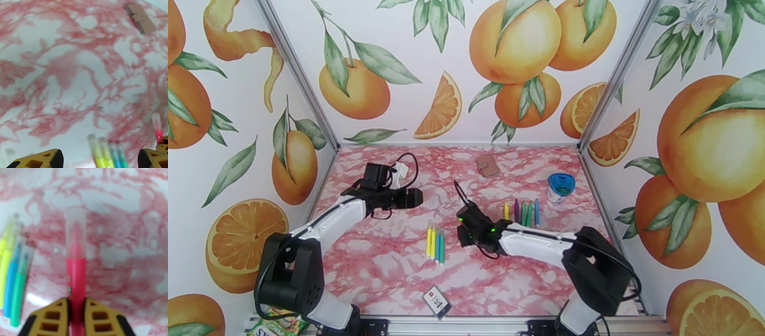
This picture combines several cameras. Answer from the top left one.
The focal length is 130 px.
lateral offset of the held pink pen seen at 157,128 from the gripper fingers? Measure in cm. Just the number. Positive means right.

10.7

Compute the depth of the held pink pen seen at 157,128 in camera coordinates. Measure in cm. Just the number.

22.4

